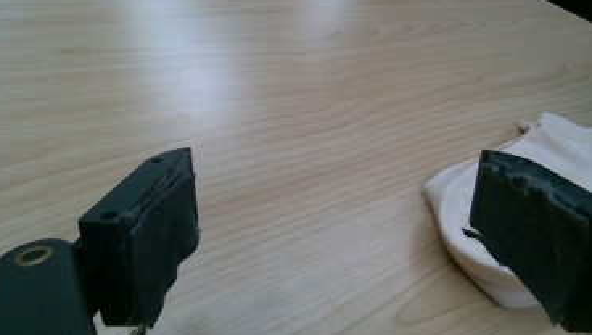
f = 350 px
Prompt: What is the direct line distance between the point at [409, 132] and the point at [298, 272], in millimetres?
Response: 127 millimetres

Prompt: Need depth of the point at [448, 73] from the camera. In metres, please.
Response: 0.295 metres

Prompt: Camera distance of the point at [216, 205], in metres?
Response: 0.162 metres

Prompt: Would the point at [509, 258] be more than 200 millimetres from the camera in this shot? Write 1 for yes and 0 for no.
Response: 0

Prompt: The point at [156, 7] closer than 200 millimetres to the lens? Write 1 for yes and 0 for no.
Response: 0

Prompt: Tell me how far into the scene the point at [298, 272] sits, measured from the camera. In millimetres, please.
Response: 146 millimetres

